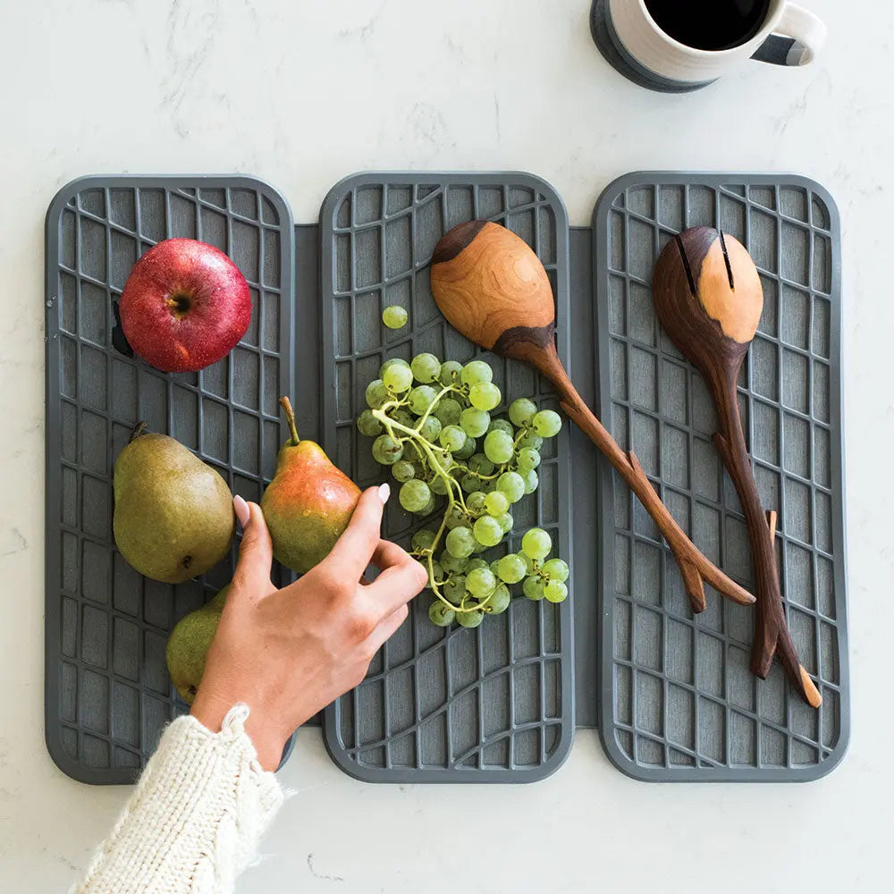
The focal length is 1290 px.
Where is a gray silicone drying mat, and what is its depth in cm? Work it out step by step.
Pixel: (670, 436)
Opposite edges: (723, 177), (723, 780)
Size in pixels = 780 − 177 = 603 px
True size ≈ 34.8 cm
Depth = focal length × true size ÷ size in pixels = 1290 × 34.8 ÷ 603 = 74.4 cm
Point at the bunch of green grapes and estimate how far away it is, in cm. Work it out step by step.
Pixel: (467, 476)
Opposite edges: (421, 356), (504, 611)
Size in pixels = √((504 − 421)² + (611 − 356)²) = 268 px
True size ≈ 14.8 cm
Depth = focal length × true size ÷ size in pixels = 1290 × 14.8 ÷ 268 = 71.2 cm
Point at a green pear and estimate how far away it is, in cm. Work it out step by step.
Pixel: (306, 502)
Opposite edges: (286, 397), (307, 570)
Size in pixels = √((307 − 286)² + (570 − 397)²) = 174 px
True size ≈ 9.1 cm
Depth = focal length × true size ÷ size in pixels = 1290 × 9.1 ÷ 174 = 67.5 cm
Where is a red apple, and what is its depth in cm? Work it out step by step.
Pixel: (185, 305)
Opposite edges: (158, 367), (208, 246)
Size in pixels = √((208 − 158)² + (367 − 246)²) = 131 px
True size ≈ 7.0 cm
Depth = focal length × true size ÷ size in pixels = 1290 × 7.0 ÷ 131 = 68.9 cm
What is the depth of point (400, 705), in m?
0.74
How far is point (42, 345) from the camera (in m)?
0.74
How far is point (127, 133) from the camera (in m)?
0.74
